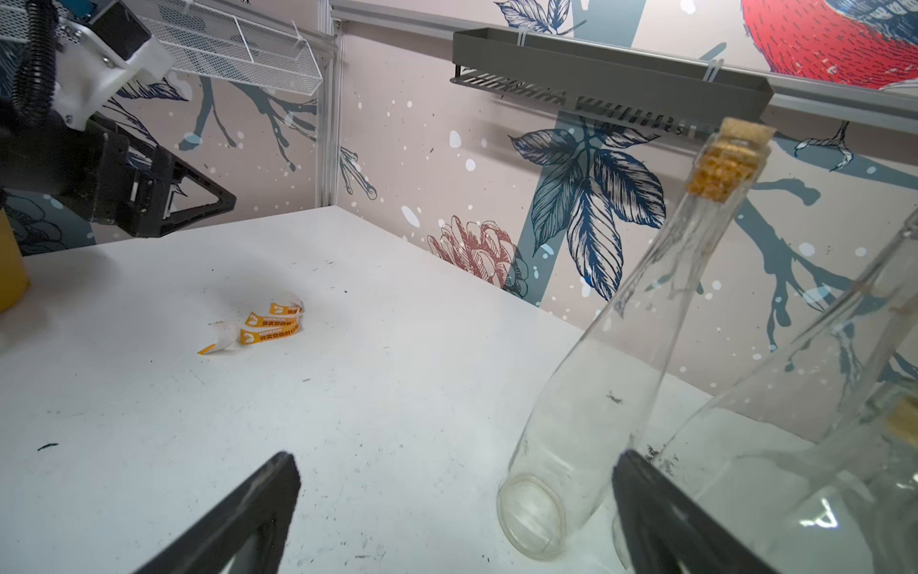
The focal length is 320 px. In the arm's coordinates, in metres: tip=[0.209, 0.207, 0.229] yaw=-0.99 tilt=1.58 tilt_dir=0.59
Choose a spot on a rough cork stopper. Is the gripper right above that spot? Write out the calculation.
Rough cork stopper: pixel (728, 164)
Where the gripper would land: below the image
Offset right in the image ≈ 0.115 m
Offset up in the image ≈ 0.104 m
Image right, in the arm's axes = (cos(yaw), sin(yaw)) = (cos(-0.99), sin(-0.99)) = (0.549, -0.836)
Image up, in the arm's axes = (-sin(yaw), cos(yaw)) = (0.836, 0.549)
Move = offset right · image right + offset up · image up = 0.115 · (0.549, -0.836) + 0.104 · (0.836, 0.549) = (0.150, -0.039) m
Goal = tip + move = (0.209, 0.207) + (0.150, -0.039) = (0.359, 0.168) m
Distance to move = √(0.150² + (-0.039)²) = 0.155 m
Lined up (within 0.02 m)? 0.155 ≥ 0.02, so no
